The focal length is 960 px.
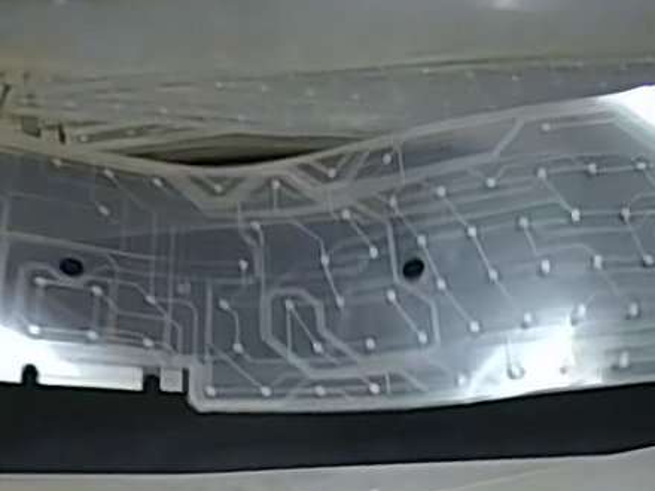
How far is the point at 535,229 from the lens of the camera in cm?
34.7

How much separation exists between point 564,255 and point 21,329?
19.0 centimetres

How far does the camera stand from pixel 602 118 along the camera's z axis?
0.37 m

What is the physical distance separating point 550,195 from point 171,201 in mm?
143

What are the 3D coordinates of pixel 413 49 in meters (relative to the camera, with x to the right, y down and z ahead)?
(0.037, -0.083, 0.419)

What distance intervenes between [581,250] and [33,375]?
19.4 cm

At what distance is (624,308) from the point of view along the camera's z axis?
13.21 inches

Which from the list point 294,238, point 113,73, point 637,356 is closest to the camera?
point 637,356

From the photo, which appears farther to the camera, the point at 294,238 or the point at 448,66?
the point at 448,66

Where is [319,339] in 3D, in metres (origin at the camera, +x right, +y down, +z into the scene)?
(-0.003, 0.034, 0.342)

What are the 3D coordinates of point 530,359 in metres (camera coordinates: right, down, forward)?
(0.071, 0.040, 0.331)

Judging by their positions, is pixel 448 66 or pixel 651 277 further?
pixel 448 66

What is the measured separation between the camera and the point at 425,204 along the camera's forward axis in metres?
0.36

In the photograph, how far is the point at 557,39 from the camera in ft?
1.39

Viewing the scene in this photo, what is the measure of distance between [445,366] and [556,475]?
0.05m

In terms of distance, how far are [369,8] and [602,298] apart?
0.18 m

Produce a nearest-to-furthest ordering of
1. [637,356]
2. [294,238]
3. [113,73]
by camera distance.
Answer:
1. [637,356]
2. [294,238]
3. [113,73]

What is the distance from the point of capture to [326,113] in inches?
15.56

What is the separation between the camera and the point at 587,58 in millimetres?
418

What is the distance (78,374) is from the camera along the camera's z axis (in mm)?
320

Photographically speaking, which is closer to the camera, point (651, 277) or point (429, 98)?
point (651, 277)

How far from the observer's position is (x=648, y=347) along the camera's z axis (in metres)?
0.33

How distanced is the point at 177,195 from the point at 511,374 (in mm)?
146
